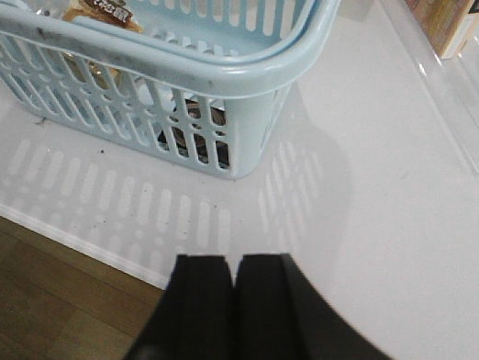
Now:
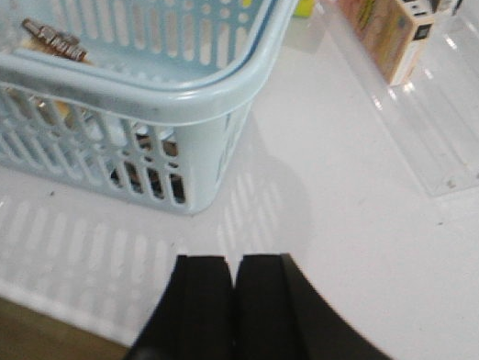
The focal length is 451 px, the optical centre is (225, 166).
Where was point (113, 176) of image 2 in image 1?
[160, 139]
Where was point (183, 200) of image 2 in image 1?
[227, 166]
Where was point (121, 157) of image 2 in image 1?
[170, 122]
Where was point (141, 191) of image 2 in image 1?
[187, 155]
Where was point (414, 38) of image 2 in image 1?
[470, 10]
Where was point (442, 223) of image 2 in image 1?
out of view
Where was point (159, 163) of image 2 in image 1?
[206, 131]
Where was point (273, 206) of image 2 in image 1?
[313, 175]
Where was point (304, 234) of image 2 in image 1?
[341, 205]
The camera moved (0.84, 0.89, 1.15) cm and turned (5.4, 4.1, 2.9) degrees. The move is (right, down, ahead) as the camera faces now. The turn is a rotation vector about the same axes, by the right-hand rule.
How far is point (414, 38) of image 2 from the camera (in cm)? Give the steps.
Match in image 1: (470, 10)
Lens distortion: small
With the camera's turn undone = (470, 10) rotated by (-5.4, -4.1, -2.9) degrees = (417, 50)
Shift in y = 50 - 38 = 12 px
Pixels from centre = 50 - 166 = -116 px
Depth = (focal length · move down - pixels from centre · move ahead) / shift = (451 · 0.89 - (-116) · 1.15) / 12 = (401.39 - (-133.4)) / 12 = 534.79 / 12 = 44.6 cm
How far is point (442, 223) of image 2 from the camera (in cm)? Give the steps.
Match in image 1: out of view, so can't triangulate
Estimated depth ≈ 41.3 cm
